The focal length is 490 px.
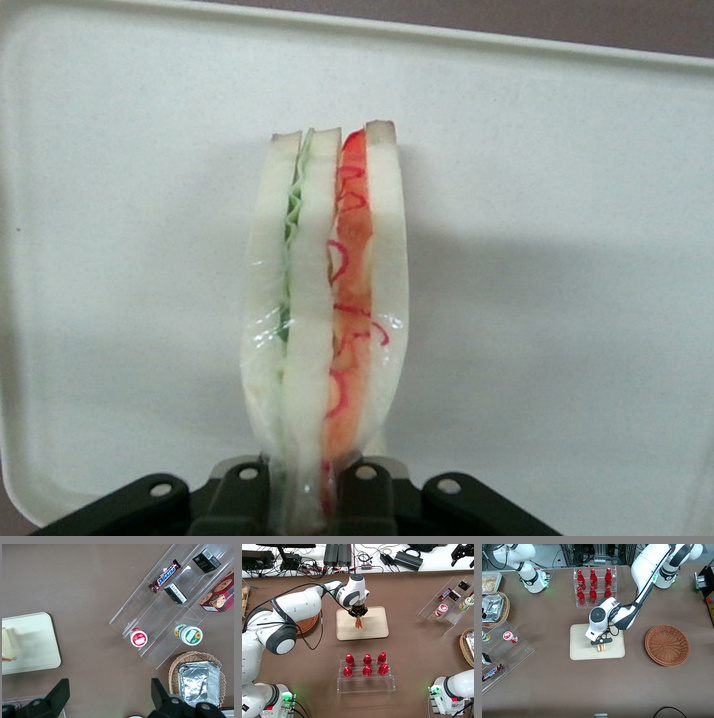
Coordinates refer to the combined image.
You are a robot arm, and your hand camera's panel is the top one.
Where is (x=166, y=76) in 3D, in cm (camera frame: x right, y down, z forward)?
(-8.3, -8.3, 21.3)

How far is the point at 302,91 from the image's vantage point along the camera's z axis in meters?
0.214

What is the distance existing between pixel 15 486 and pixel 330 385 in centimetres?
22.7

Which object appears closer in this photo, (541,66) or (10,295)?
(541,66)

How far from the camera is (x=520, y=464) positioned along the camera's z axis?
0.258 meters

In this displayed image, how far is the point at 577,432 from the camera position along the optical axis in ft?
0.830

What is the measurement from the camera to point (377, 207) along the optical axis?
0.543 feet

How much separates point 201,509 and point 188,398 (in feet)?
0.511

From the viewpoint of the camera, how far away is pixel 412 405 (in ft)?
0.818

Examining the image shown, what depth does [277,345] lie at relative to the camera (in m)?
0.145

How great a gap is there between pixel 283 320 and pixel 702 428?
0.773ft

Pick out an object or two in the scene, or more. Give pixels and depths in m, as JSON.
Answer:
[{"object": "sandwich", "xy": [325, 309], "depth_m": 0.146}, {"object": "tray", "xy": [582, 245], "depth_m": 0.229}]

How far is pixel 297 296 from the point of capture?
0.149 meters

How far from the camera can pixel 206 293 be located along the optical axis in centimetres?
23.7

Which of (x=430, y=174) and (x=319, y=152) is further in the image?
(x=430, y=174)

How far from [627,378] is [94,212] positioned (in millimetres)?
270

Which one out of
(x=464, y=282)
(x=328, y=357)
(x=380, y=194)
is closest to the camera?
(x=328, y=357)

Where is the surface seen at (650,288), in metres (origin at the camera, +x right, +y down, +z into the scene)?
(0.141, 0.010, 0.234)
